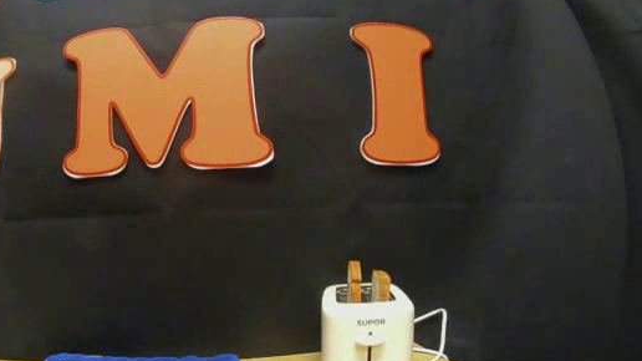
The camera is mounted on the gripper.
- What is the depth value of the point at 465,142?
A: 29 cm
B: 48 cm
C: 80 cm
D: 133 cm
- C
- Taking depth into account, what's the distance between the point at 90,238 and the point at 465,142?
A: 76 cm
B: 141 cm
- A
- Find the distance between the point at 397,166 and the camera.
A: 127 cm
B: 77 cm
C: 208 cm
- B
- depth of the point at 193,182
A: 69 cm
B: 28 cm
C: 109 cm
D: 44 cm
- A
- Report the depth value at the point at 90,238.
A: 36 cm
B: 63 cm
- B
- How far off is the point at 378,352 from whoever took this picture?
A: 371 cm
B: 188 cm
C: 95 cm
D: 48 cm
- D
- So how far away from us is the point at 367,57 in this picture?
A: 51 cm
B: 33 cm
C: 77 cm
D: 118 cm
- C
